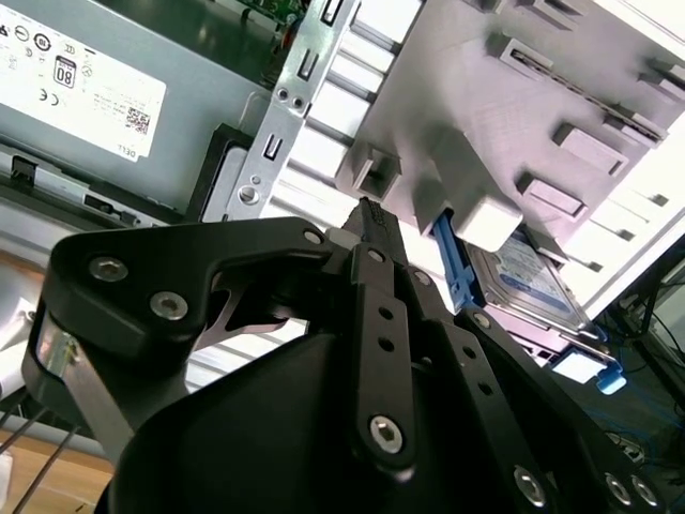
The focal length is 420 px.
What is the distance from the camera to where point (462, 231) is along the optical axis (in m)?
0.233

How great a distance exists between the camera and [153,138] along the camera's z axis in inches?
7.80

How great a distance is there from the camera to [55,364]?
3.11 inches

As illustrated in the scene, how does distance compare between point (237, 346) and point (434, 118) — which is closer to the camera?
point (434, 118)

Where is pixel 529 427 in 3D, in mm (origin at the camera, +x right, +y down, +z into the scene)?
(43, 39, 95)

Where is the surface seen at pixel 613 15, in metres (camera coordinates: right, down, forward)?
(0.192, -0.168, 0.294)

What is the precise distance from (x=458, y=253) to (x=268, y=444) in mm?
251

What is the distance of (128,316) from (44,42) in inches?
6.88

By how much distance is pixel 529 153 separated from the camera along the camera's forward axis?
1.143 ft

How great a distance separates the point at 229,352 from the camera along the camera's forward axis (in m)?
0.467

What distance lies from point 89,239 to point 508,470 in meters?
0.083

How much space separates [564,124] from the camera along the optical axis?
0.334m

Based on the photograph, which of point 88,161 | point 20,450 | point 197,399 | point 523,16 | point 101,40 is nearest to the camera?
point 197,399

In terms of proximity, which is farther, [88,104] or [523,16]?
[523,16]

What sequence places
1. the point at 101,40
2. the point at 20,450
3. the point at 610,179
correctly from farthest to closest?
the point at 20,450
the point at 610,179
the point at 101,40

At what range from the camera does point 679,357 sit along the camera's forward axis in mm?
1314

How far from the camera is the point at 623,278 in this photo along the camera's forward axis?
41.7 centimetres

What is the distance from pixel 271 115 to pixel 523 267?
221mm

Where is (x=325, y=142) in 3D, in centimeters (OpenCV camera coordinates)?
(-1.3, -9.4, 35.8)

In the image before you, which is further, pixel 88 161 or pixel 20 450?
pixel 20 450

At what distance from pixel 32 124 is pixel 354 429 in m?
0.217

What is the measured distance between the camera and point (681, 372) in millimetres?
1128
